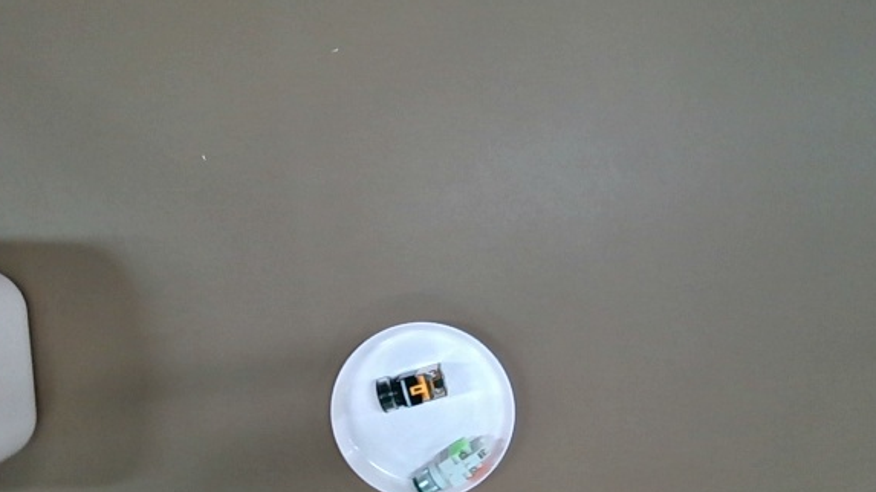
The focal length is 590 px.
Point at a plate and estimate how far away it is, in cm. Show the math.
Location: (387, 445)
Edge pixels: (330, 411), (514, 411)
Apparent span = 514 − 330 = 184 px
Physical span ≈ 18.6 cm
Distance = focal length × physical span / apparent span = 590 × 18.6 / 184 = 59.6 cm
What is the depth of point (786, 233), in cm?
58.8
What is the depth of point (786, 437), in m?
0.611
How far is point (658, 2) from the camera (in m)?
0.564
